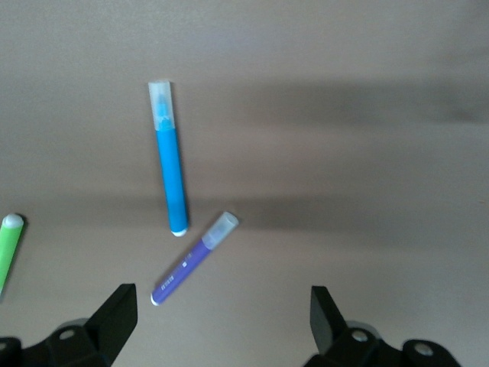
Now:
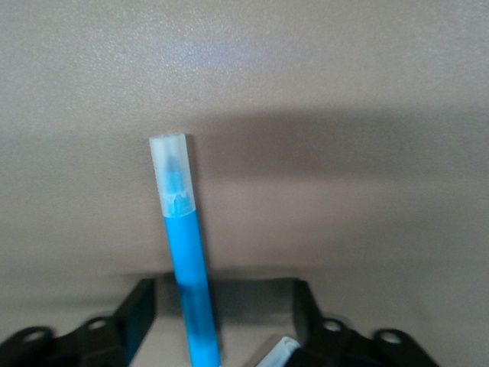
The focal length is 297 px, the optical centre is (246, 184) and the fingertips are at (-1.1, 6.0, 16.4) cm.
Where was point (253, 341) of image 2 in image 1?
[208, 217]
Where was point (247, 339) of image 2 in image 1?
[205, 217]
